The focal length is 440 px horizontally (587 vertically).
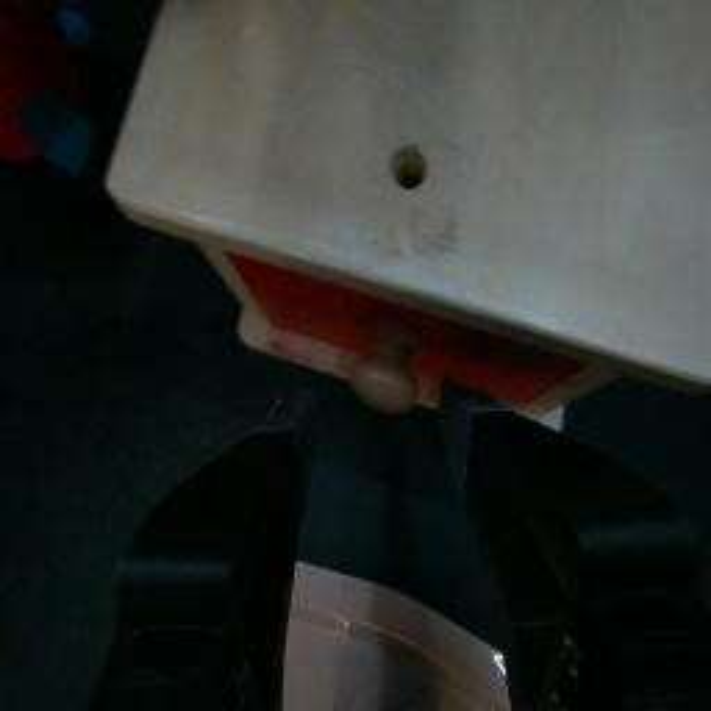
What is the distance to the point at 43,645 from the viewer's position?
198mm

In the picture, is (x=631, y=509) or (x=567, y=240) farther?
(x=567, y=240)

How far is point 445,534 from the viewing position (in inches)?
7.62

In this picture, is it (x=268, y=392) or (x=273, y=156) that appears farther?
(x=268, y=392)

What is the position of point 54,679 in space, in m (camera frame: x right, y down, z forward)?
(-0.137, 0.110, 0.195)

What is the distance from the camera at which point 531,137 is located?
0.340 feet

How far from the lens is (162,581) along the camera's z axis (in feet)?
0.230

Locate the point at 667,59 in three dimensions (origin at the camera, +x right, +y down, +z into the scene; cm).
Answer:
(7.5, -5.4, 10.5)

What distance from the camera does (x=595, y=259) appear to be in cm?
9.7

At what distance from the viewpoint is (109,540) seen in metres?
0.205

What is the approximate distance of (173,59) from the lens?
0.115 metres

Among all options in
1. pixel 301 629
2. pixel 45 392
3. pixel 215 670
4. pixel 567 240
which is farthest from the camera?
pixel 45 392

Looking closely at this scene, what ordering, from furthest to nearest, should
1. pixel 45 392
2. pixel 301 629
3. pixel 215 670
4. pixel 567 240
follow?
pixel 45 392
pixel 301 629
pixel 567 240
pixel 215 670

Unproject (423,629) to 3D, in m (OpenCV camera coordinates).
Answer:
(0.027, 0.085, 0.178)

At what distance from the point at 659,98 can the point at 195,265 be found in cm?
20.1

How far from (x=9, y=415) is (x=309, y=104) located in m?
0.212

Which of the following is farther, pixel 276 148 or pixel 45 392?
pixel 45 392

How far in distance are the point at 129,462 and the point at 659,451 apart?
0.810 feet

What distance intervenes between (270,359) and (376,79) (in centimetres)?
12.8

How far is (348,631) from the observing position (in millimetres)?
186

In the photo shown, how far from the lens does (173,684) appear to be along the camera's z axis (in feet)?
0.214

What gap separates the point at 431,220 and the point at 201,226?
56 mm

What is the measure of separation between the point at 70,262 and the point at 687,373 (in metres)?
0.271
